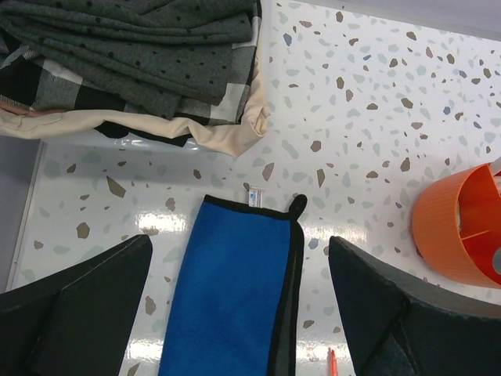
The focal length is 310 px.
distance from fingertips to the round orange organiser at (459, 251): 30.0 cm
